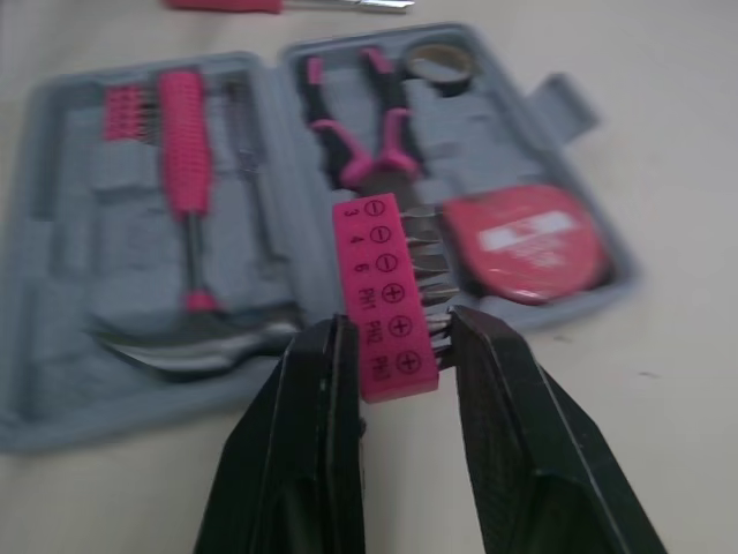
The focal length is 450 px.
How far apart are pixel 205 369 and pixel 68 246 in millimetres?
91

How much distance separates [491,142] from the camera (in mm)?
238

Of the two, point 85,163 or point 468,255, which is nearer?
point 468,255

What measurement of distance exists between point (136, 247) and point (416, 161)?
0.432ft

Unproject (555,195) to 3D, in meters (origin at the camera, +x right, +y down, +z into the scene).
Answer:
(0.083, -0.036, 0.203)

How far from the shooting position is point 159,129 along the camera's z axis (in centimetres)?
22.6

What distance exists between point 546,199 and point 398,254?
0.402ft

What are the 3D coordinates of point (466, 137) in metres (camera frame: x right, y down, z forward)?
(0.051, -0.073, 0.239)

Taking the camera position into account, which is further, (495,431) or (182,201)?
(182,201)

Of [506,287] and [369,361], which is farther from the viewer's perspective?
[506,287]

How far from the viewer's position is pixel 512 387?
0.221 feet

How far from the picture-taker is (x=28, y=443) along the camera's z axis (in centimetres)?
14.8

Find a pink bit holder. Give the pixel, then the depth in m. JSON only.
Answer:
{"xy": [383, 290], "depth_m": 0.103}

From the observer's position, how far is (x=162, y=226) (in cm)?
20.1

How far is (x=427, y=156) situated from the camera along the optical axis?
22.7 cm

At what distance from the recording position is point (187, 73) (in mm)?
242

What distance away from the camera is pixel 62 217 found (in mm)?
204

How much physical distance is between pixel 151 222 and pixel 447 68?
7.26 inches
